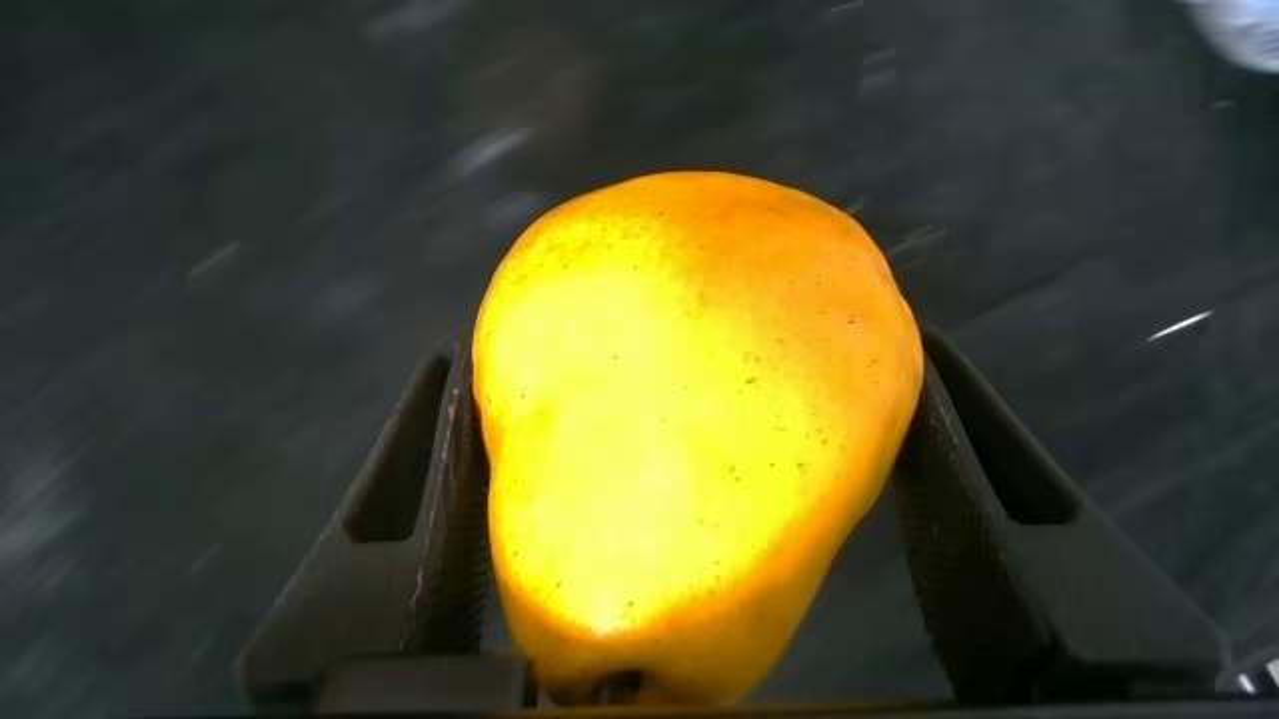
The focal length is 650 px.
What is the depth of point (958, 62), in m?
0.178
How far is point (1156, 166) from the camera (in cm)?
19.9
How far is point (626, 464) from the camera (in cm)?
7.1
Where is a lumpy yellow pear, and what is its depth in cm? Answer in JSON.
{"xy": [700, 352], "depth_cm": 7.6}
